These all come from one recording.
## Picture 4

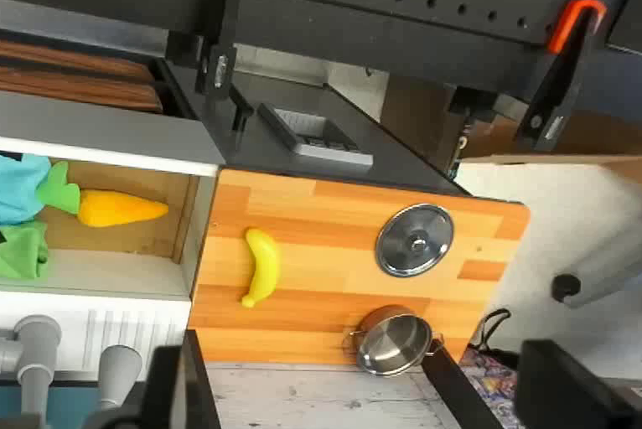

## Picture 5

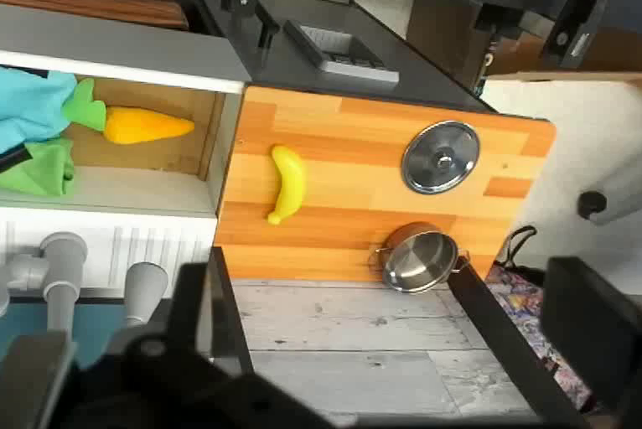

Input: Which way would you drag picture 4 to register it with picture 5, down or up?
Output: Up.
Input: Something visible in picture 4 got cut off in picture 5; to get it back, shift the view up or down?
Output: Up.
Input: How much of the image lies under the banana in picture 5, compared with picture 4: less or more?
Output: More.
